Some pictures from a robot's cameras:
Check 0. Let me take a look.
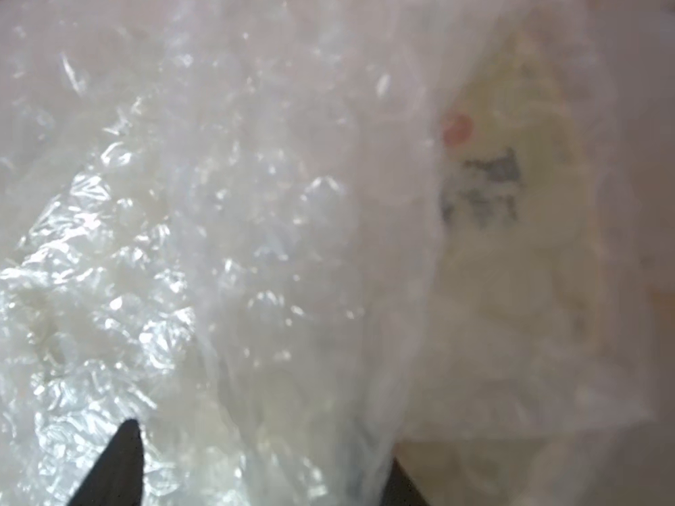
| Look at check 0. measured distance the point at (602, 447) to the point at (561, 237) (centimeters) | 3.9 |
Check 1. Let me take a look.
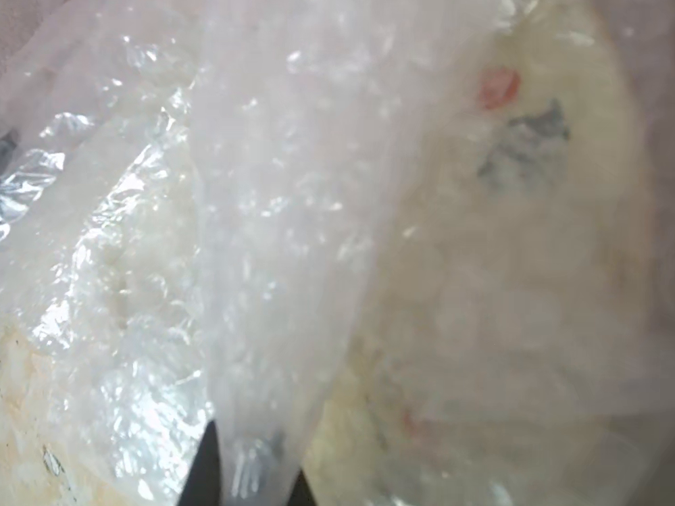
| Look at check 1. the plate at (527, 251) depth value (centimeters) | 9.8 |
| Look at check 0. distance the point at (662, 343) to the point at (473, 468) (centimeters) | 4.4 |
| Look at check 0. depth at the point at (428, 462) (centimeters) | 11.8 |
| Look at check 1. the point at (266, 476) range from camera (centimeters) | 8.1 |
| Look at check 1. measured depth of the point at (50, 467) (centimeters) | 24.4 |
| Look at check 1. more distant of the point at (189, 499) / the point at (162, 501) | point at (162, 501) |
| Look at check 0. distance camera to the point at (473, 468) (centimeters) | 11.6 |
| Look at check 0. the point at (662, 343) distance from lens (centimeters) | 10.2 |
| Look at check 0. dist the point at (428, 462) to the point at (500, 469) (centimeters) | 1.5 |
